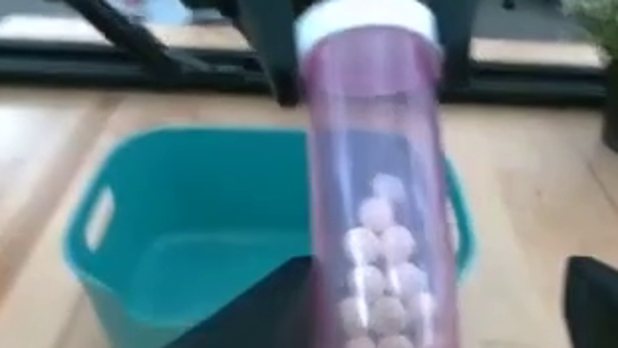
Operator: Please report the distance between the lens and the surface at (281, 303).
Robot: 8.6 cm
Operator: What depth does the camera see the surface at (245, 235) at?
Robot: 44.3 cm
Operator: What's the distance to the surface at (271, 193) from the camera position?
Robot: 43.1 cm
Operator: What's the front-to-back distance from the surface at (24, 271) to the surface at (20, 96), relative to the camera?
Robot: 20.0 cm
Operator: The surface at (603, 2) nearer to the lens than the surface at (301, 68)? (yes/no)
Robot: no
